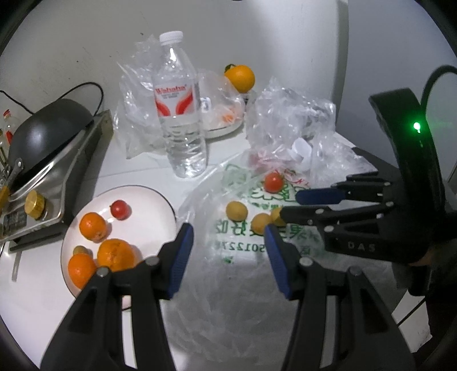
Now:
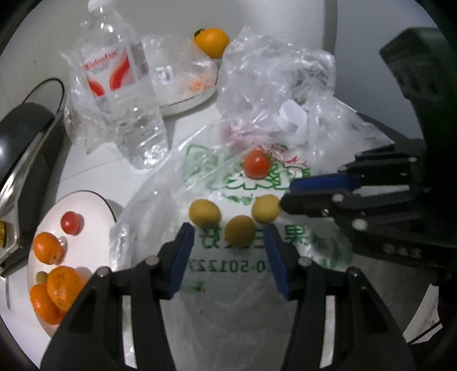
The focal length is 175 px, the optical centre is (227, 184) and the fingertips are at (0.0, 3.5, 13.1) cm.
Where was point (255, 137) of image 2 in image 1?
[274, 163]
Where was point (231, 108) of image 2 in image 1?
[258, 141]
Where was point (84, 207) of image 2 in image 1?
[134, 199]
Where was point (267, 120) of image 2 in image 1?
[283, 152]
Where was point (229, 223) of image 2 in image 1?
[253, 219]
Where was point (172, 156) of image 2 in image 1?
[216, 170]
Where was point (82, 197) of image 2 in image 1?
[133, 190]
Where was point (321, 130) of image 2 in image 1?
[321, 161]
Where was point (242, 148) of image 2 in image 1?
[264, 170]
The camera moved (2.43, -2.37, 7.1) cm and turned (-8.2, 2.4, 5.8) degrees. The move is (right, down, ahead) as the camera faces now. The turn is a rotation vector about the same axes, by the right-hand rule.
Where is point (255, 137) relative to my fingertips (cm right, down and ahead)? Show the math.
In image 1: (274, 163)
Lens distortion: small
Corrected for the turn = (274, 163) rotated by (8.2, -2.4, -5.8) degrees = (264, 133)
Parallax in x = 264 − 255 = 9 px, too small to triangulate
Estimated depth ≈ 16.1 cm
Right of the camera = (x − centre x) × depth / focal length = (255 − 227) × 16.1 / 175 = 2.6 cm
Down from the camera = (y − centre y) × depth / focal length = (137 − 184) × 16.1 / 175 = -4.3 cm
From the fingertips = (right, down, depth) − fingertips = (2.6, -4.3, 16.1) − (0.0, 3.5, 13.1) = (2.6, -7.8, 3.0) cm
Between the fingers? no
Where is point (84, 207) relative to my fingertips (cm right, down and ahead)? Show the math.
In image 1: (134, 199)
Lens distortion: too large to triangulate
Estimated depth ≈ 14.9 cm
Right of the camera ≈ -16.3 cm
Down from the camera ≈ 2.7 cm
From the fingertips = (right, down, depth) − fingertips = (-16.3, 2.7, 14.9) − (0.0, 3.5, 13.1) = (-16.3, -0.8, 1.8) cm
Between the fingers? no
